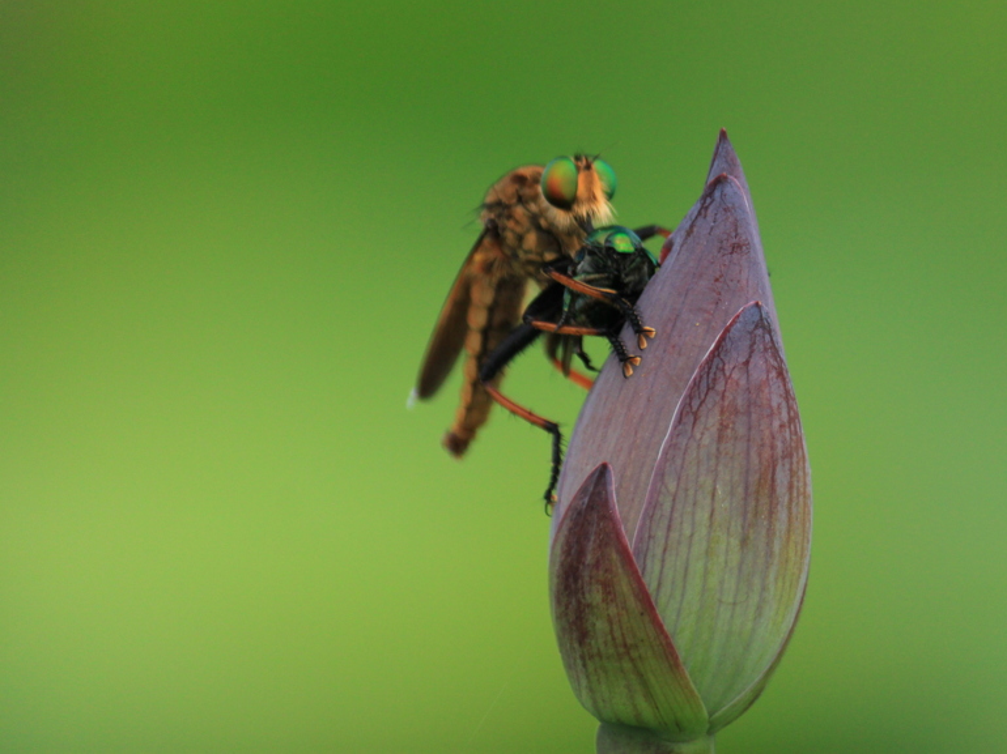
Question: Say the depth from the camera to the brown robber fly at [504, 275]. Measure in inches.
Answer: 4.5 inches

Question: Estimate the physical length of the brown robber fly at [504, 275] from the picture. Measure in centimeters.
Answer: 2.3 centimeters

